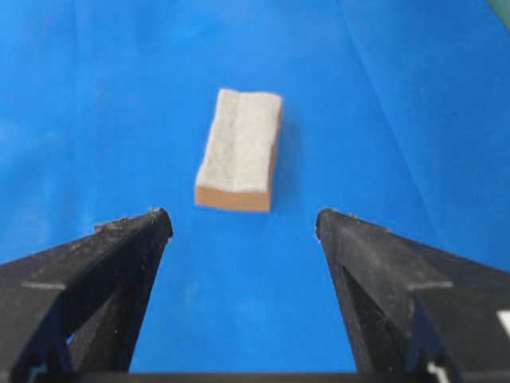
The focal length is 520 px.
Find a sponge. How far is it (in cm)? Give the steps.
Location: (241, 151)
Endpoints: (206, 146), (275, 155)
Size in pixels = √((275 - 206)² + (155 - 146)²) = 70 px
Actual size ≈ 5.5 cm
Distance = focal length · actual size / size in pixels = 520 · 5.5 / 70 = 40.9 cm
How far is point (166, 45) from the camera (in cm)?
54.2
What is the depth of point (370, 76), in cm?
50.2
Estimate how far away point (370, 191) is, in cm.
41.9
